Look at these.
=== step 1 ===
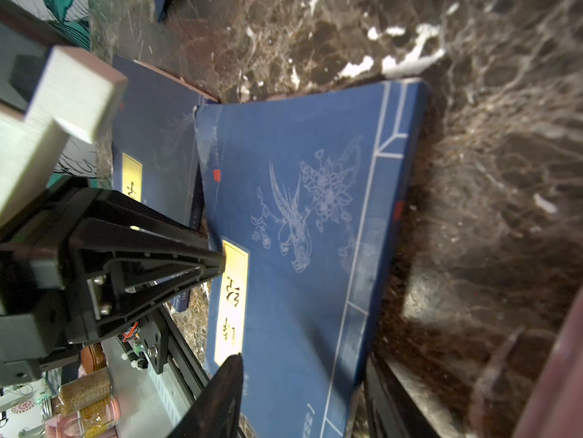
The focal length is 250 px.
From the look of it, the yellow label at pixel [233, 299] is 16.2 cm from the camera.
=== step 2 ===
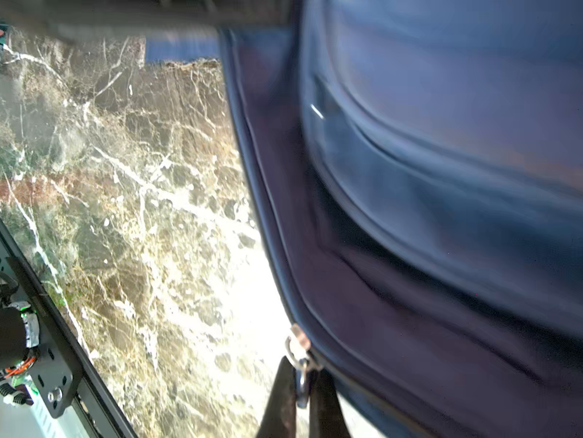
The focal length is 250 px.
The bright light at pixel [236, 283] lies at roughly 18.5 cm from the camera.
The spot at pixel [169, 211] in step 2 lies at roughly 21.6 cm from the camera.
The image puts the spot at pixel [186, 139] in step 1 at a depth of 19.3 cm.
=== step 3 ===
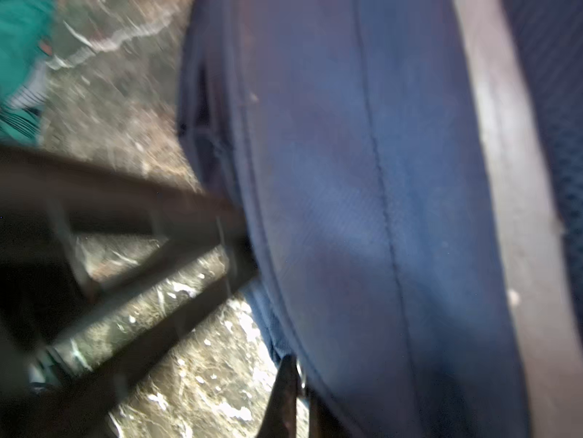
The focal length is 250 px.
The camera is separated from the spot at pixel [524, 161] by 4.9 cm.
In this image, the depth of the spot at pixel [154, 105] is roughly 25.9 cm.
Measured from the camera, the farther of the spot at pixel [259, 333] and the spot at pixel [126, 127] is the spot at pixel [126, 127].
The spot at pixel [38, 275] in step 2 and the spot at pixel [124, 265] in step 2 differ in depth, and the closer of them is the spot at pixel [124, 265] in step 2.
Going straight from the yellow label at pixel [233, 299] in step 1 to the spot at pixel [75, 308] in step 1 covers 8.0 cm.
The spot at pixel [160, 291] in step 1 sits 15.7 cm from the camera.
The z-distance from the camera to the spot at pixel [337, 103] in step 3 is 6.2 cm.
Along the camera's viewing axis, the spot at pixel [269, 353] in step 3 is 17.7 cm out.
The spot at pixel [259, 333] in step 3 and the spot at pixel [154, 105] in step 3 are 23.4 cm apart.
